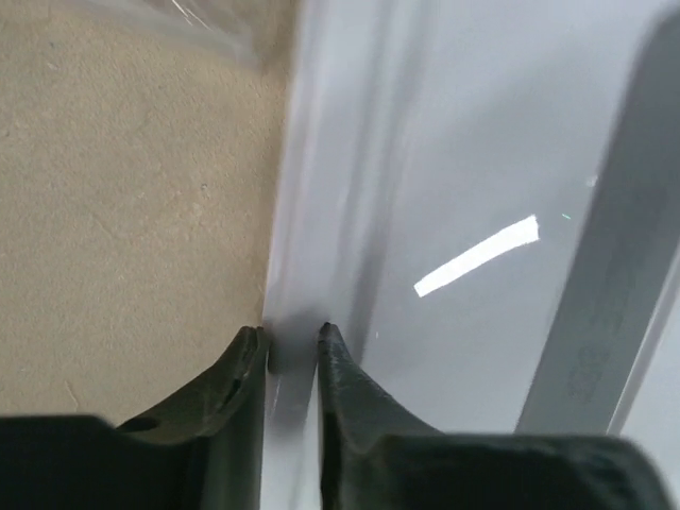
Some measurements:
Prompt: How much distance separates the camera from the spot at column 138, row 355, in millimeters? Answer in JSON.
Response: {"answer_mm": 158}

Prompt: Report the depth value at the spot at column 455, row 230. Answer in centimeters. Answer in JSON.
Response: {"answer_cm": 15.3}

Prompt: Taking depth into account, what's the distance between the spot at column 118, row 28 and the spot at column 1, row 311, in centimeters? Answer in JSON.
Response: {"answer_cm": 10.1}

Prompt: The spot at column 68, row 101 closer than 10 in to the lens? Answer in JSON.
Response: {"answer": true}

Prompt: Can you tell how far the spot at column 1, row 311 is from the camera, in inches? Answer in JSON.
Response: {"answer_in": 5.8}

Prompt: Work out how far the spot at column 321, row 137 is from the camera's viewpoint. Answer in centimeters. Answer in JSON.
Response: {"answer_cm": 14.0}

